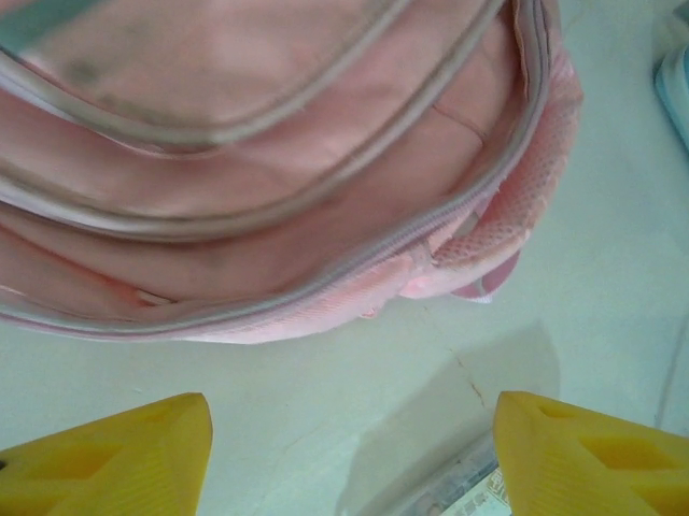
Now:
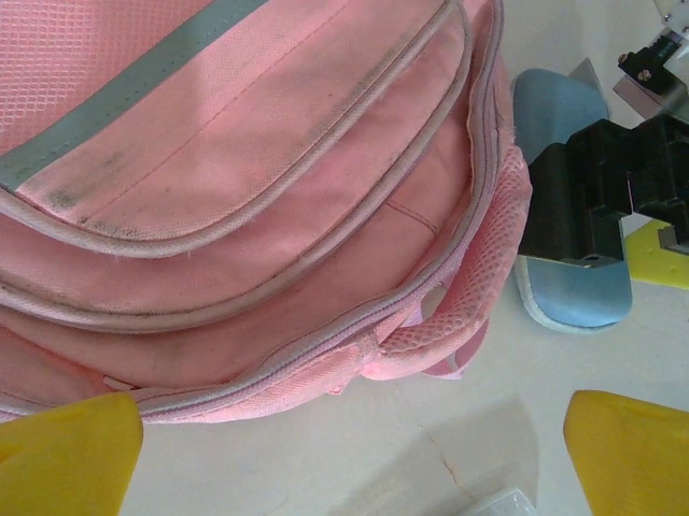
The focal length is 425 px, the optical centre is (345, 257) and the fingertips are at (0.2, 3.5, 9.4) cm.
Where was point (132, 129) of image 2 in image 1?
out of view
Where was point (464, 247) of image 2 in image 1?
[522, 150]
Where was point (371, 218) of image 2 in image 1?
[420, 120]
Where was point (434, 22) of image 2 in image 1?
out of view
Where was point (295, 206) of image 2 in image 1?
[340, 101]
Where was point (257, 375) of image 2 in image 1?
[314, 283]
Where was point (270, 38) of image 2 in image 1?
out of view
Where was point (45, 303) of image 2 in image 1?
[65, 204]
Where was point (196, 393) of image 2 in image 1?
[248, 303]
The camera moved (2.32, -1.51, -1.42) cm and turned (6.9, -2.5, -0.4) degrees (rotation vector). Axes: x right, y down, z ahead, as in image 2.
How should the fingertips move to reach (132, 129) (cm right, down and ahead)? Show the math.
In image 1: out of view, so can't triangulate
Depth by eye ≈ 12.9 cm
Right of the camera = (x − centre x) × depth ÷ focal length = (132 − 345) × 12.9 ÷ 425 = -6.5 cm
Down from the camera = (y − centre y) × depth ÷ focal length = (129 − 257) × 12.9 ÷ 425 = -3.9 cm
Offset = (right, down, depth) − fingertips = (-6.5, -3.9, 12.9) − (0.2, 3.5, 9.4) = (-6.7, -7.4, 3.5) cm
Between the fingers? no
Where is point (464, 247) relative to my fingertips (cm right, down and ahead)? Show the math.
In image 1: (522, 150)
Lens distortion: small
With the camera's turn undone = (522, 150) rotated by (-6.9, 2.5, 0.4) degrees = (540, 203)
Disparity in x = 540 − 464 = 76 px
Pixels from centre = 540 − 345 = 195 px
Depth = (focal length × move right − pixels from centre × move ahead) ÷ disparity = (425 × 2.32 − 195 × (-1.42)) ÷ 76 = (986 − (-276.9)) ÷ 76 = 1262.9 ÷ 76 = 16.6 cm
Right of the camera = (x − centre x) × depth ÷ focal length = (464 − 345) × 16.6 ÷ 425 = 4.6 cm
Down from the camera = (y − centre y) × depth ÷ focal length = (247 − 257) × 16.6 ÷ 425 = -0.4 cm
Offset = (right, down, depth) − fingertips = (4.6, -0.4, 16.6) − (0.2, 3.5, 9.4) = (4.4, -3.9, 7.2) cm
Between the fingers? no
